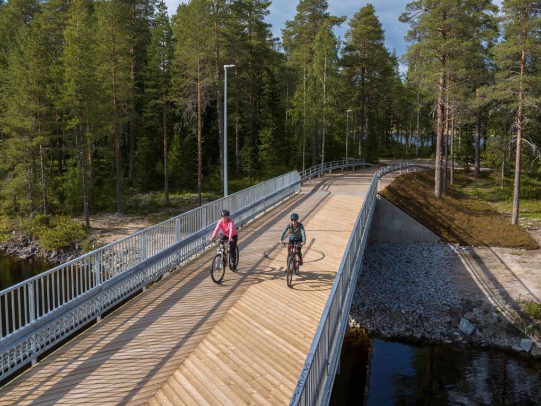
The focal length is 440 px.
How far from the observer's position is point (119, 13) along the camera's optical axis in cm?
2952

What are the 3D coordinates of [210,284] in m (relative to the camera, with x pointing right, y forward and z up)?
(-1.44, 10.59, -1.96)

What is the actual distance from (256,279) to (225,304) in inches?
69.1

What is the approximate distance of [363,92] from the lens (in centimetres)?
4475

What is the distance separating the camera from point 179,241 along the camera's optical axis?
12242 mm

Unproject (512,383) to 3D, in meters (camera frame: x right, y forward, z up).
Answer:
(7.64, 13.91, -5.71)

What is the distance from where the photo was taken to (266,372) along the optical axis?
22.1 ft

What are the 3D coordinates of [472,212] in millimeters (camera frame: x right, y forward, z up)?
(13970, 30436, -625)

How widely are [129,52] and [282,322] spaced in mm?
29188

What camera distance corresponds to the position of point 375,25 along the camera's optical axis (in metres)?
42.9

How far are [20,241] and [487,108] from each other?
43463 mm

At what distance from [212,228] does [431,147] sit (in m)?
61.1

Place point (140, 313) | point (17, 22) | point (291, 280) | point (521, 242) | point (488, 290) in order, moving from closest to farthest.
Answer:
1. point (140, 313)
2. point (291, 280)
3. point (488, 290)
4. point (521, 242)
5. point (17, 22)

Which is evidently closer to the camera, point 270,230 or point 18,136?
point 270,230

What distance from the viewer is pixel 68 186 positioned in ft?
103

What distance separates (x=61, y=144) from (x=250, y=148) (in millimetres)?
17070

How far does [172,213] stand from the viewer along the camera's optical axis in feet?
102

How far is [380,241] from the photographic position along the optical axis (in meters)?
27.0

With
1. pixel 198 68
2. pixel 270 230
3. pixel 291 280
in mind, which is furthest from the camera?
pixel 198 68

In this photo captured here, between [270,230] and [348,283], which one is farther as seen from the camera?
[270,230]

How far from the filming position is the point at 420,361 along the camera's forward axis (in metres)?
15.2

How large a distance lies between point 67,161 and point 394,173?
2765cm
